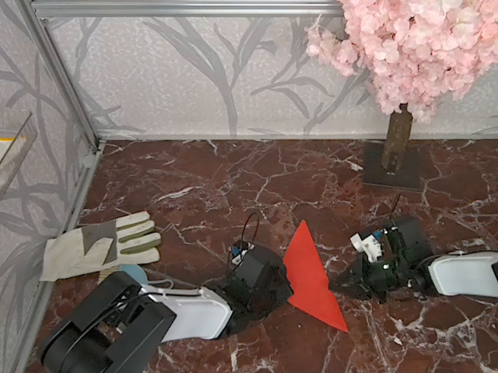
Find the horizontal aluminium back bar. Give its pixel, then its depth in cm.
(48, 8), 95.4 cm
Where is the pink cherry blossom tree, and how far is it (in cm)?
(433, 3), 61.0 cm
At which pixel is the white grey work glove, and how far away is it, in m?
(132, 239), 1.019 m
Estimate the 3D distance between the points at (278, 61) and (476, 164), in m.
0.578
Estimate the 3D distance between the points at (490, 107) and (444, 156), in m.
0.184
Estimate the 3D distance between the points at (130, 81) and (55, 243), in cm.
42.7
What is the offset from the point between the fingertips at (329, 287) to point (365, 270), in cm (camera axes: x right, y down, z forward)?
6.3, -4.8, -6.6
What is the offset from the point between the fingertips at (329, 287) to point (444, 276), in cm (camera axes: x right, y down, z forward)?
15.7, -7.1, -22.7
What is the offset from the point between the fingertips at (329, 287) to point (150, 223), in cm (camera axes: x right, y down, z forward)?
-40.2, -11.7, 12.2
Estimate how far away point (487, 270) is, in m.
0.592
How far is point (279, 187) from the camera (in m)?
1.137
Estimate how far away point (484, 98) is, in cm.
118.9
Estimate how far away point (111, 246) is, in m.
1.008
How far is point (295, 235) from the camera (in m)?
1.029
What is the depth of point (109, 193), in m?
1.118
